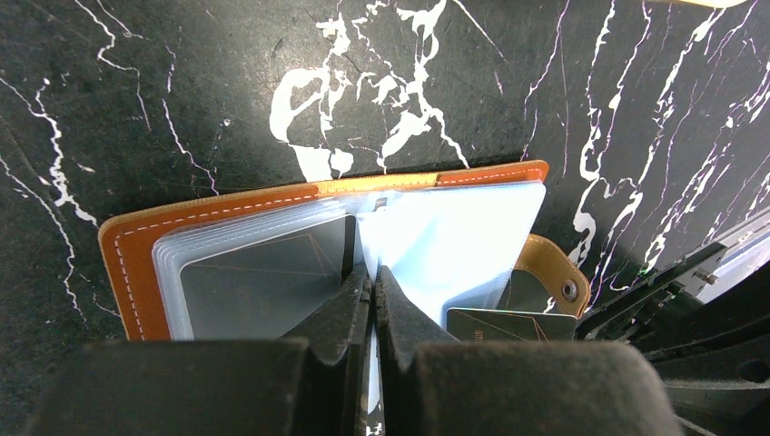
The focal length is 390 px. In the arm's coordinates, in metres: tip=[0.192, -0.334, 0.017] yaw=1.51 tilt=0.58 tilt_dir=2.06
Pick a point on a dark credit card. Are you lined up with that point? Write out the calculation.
Dark credit card: at (474, 324)
Where the gripper would land: (367, 263)
Error right in the picture ≈ 0.038 m
Error up in the picture ≈ -0.031 m
Picture right, in the arm's axes = (cos(yaw), sin(yaw)) = (cos(1.51), sin(1.51)) = (0.061, 0.998)
Picture up, in the arm's axes = (-sin(yaw), cos(yaw)) = (-0.998, 0.061)
Move = error right · picture right + error up · picture up = 0.038 · (0.061, 0.998) + (-0.031) · (-0.998, 0.061) = (0.033, 0.036) m
Goal = tip + move = (0.192, -0.334) + (0.033, 0.036) = (0.225, -0.298) m
Distance to move = √(0.033² + 0.036²) = 0.049 m
Lined up (within 0.02 m)? 0.049 ≥ 0.02, so no
